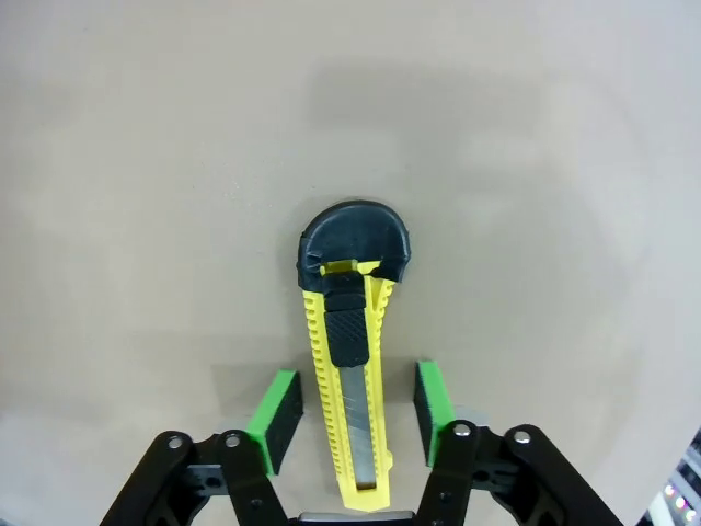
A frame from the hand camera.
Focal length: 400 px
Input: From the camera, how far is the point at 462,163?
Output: 12.9 cm
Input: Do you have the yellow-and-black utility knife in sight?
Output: yes
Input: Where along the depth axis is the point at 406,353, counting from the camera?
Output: 15.1 cm
